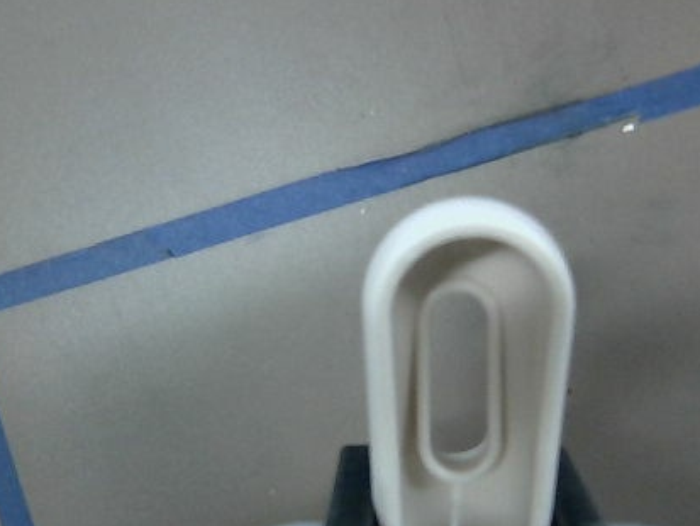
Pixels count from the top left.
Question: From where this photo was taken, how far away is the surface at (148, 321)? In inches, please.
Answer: Estimated at 8.7 inches.

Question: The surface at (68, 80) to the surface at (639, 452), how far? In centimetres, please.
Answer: About 18.5 centimetres.

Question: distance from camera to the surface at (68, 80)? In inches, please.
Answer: The surface at (68, 80) sits about 8.9 inches away.

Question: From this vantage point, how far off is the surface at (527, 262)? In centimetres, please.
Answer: About 12.8 centimetres from the camera.

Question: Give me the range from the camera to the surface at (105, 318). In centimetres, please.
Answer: Around 22.2 centimetres.

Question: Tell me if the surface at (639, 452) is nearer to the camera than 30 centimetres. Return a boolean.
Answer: true

